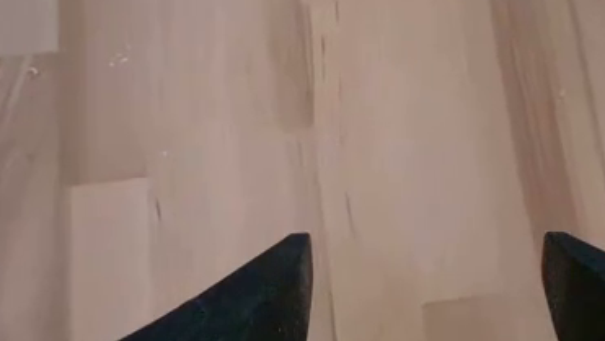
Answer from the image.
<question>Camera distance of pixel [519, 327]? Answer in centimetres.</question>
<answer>26.8 centimetres</answer>
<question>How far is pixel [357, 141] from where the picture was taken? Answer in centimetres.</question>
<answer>29.5 centimetres</answer>
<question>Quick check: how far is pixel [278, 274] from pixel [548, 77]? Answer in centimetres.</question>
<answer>26.4 centimetres</answer>
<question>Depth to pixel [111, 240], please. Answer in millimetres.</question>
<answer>297 millimetres</answer>
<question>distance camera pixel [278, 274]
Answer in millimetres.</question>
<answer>84 millimetres</answer>
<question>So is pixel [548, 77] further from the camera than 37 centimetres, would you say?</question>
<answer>No</answer>
